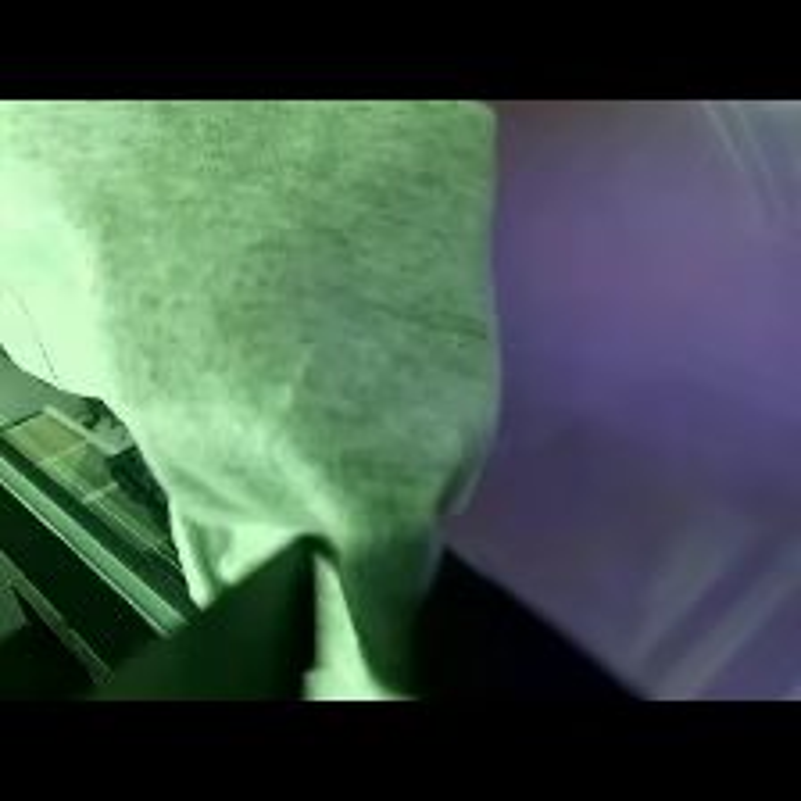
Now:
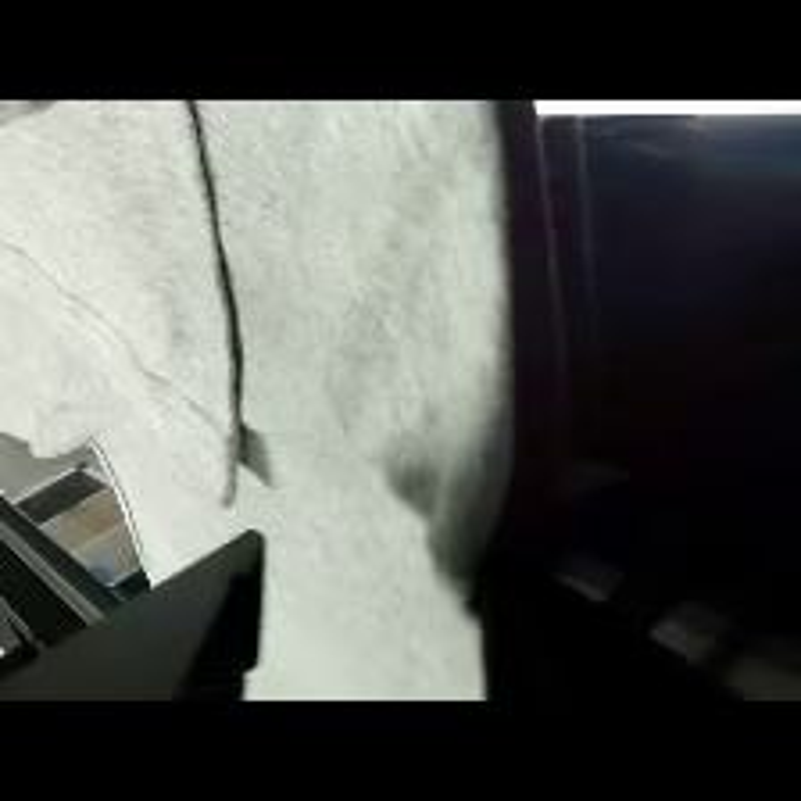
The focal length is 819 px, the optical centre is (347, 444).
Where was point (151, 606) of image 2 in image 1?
on the gripper
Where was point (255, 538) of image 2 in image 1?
on the gripper
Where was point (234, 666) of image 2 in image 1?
on the gripper
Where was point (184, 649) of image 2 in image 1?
on the gripper
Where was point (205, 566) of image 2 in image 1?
on the gripper
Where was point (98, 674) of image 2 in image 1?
on the gripper
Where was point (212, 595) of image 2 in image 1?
on the gripper
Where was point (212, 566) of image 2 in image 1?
on the gripper
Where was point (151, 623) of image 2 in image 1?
on the gripper
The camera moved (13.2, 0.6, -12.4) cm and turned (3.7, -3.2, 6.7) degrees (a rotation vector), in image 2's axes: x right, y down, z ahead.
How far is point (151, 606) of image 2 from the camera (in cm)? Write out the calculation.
In image 1: it moves with the camera, so can't triangulate
Depth by eye ~ 12.7 cm
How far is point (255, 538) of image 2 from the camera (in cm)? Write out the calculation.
In image 1: it moves with the camera, so can't triangulate
Depth by eye ~ 15.9 cm
